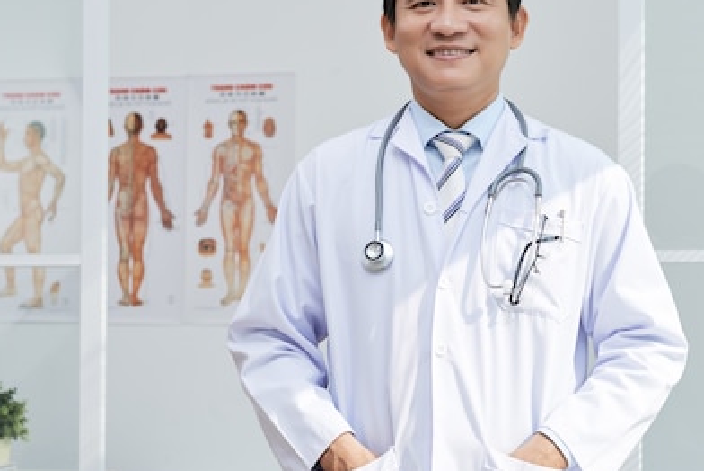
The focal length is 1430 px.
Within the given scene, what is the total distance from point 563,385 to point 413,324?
245 millimetres

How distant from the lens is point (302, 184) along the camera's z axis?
2307 millimetres

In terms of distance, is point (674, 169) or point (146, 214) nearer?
point (674, 169)

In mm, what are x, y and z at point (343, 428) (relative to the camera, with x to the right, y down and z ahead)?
(-12, 284, 2101)

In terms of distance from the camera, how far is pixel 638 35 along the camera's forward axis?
319 centimetres

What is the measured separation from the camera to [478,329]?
7.03 feet

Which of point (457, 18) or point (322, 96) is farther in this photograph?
point (322, 96)

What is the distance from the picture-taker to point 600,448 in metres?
2.08

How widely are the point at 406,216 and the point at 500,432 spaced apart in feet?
1.20

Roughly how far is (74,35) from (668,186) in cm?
149

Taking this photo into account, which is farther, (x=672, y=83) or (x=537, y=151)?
(x=672, y=83)

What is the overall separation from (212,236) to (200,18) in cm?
85

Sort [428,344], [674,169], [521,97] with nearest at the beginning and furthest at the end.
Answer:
[428,344] → [674,169] → [521,97]

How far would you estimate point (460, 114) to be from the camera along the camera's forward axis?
229cm

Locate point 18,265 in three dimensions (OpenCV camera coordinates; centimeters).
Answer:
(-81, 7, 352)

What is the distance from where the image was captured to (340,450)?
2.08 meters

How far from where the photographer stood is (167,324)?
5566 mm

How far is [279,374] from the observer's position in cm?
219

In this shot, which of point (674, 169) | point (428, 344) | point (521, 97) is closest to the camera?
point (428, 344)

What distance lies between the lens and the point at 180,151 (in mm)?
5579

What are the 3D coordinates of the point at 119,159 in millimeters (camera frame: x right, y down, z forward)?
(-909, -298, 5629)

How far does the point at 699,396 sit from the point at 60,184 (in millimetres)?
1618

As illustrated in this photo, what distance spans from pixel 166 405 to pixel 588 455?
370cm
